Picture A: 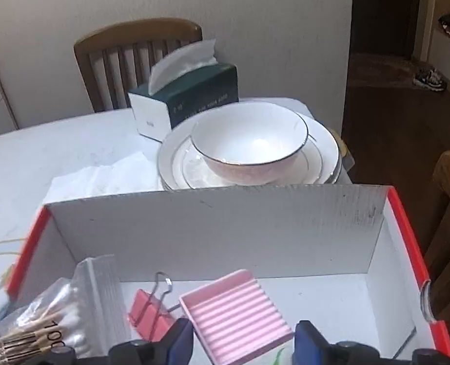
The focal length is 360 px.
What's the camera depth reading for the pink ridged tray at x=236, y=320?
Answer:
approximately 5.8in
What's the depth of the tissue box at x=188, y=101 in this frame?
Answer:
approximately 19.4in
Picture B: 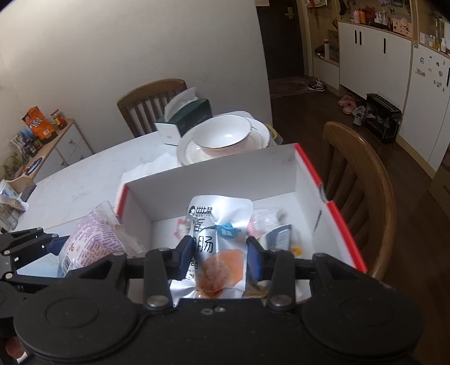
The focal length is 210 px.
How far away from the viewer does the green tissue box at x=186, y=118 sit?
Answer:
approximately 20.0in
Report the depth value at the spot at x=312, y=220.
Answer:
approximately 11.2in
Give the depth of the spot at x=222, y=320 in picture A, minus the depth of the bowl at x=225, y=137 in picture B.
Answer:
-10.8in
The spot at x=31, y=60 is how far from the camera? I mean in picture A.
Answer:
approximately 45.2in
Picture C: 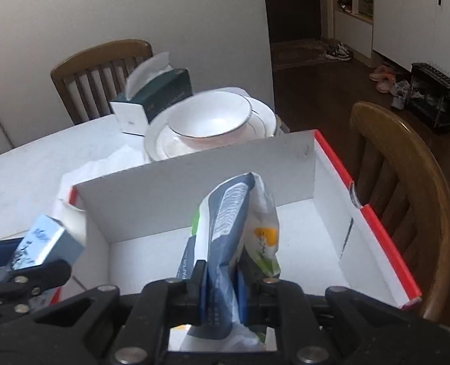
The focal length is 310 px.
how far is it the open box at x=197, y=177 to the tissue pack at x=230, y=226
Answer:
approximately 8.1in
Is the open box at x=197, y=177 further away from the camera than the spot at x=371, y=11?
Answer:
no
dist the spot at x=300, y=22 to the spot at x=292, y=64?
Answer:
approximately 26.0in
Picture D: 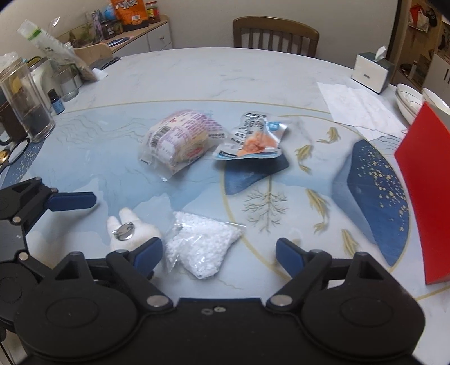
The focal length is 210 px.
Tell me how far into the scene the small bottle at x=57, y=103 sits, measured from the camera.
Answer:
approximately 12.7in
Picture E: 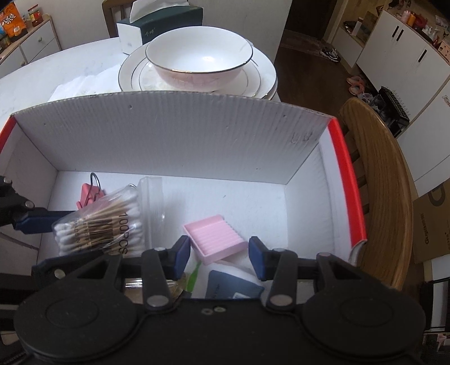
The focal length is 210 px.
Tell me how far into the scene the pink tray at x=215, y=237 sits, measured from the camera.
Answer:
approximately 6.1in
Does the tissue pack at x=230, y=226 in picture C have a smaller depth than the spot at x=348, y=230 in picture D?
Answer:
yes
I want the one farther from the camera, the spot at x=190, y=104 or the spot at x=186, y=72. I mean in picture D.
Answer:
the spot at x=186, y=72
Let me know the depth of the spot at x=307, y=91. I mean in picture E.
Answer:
approximately 57.6in
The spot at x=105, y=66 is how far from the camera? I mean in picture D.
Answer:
approximately 18.5in
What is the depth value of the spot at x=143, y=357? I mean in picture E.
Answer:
approximately 1.3in
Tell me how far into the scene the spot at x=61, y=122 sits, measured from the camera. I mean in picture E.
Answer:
approximately 5.1in
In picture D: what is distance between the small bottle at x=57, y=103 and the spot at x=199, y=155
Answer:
approximately 15.1in
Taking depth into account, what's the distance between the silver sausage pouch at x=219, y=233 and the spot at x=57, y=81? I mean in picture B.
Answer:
approximately 56.7in
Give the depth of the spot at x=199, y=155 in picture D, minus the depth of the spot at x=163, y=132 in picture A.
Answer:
-10.9in
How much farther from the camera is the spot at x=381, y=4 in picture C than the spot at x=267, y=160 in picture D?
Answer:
62.9in
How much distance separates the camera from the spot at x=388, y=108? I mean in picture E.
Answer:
approximately 47.7in
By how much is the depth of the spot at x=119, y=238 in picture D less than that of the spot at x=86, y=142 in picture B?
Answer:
41.5in
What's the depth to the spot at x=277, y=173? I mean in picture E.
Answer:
approximately 7.8in
